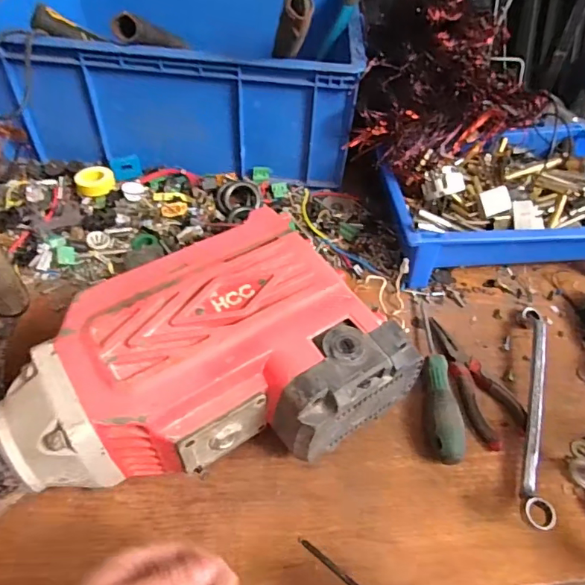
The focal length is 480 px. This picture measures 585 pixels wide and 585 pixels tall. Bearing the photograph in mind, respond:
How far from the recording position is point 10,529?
39.4cm

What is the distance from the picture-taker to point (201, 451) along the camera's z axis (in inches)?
15.26

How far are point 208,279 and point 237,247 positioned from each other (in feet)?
0.153

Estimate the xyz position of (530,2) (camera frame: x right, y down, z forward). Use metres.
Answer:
(0.675, -0.822, 1.326)

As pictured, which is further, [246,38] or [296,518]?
[246,38]

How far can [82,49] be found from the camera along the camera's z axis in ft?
1.841

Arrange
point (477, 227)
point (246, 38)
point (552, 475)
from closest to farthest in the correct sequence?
point (552, 475), point (477, 227), point (246, 38)

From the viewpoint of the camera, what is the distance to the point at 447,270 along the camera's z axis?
23.91 inches

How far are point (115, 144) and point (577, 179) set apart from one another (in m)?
0.608

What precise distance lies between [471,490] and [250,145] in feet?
1.597

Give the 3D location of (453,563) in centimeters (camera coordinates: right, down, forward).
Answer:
(13.4, 22.5, 39.5)

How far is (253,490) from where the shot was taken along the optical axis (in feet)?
1.386

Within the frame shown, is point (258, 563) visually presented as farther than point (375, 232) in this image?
No

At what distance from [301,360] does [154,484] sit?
0.587ft

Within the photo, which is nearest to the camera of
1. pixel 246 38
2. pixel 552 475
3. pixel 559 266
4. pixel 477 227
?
pixel 552 475

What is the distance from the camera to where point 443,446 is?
17.03 inches

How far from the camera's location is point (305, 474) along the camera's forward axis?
431 millimetres

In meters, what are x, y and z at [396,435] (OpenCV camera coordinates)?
(0.101, 0.138, 0.461)

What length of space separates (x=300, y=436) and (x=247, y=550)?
4.03 inches

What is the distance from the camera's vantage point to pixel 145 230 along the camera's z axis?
618mm

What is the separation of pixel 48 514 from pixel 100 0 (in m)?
0.826

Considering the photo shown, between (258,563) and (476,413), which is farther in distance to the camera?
(476,413)

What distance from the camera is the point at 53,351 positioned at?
14.71 inches
